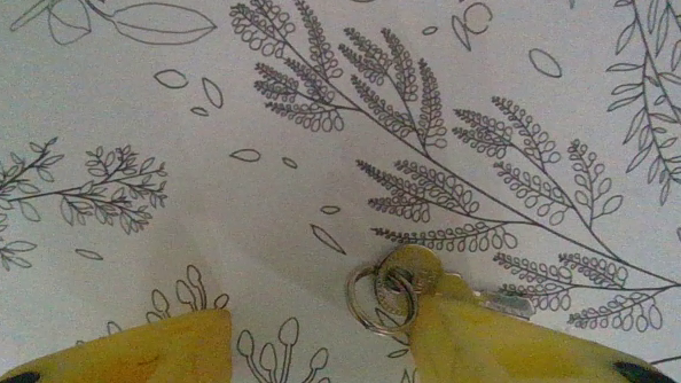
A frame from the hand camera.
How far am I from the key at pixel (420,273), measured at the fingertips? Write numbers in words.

two centimetres

